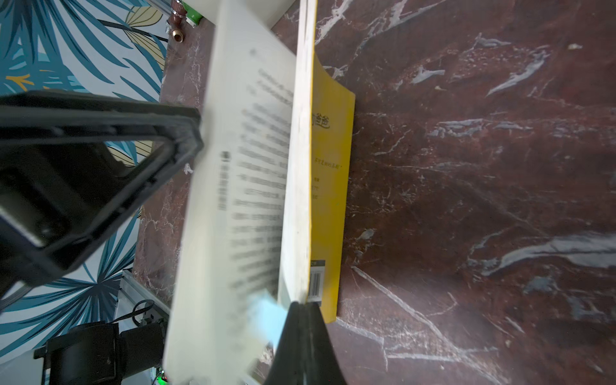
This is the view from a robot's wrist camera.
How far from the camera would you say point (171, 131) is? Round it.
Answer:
4 inches
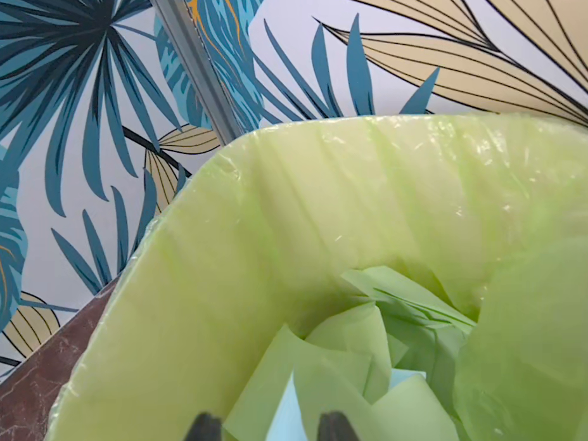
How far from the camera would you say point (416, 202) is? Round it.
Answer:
10 inches
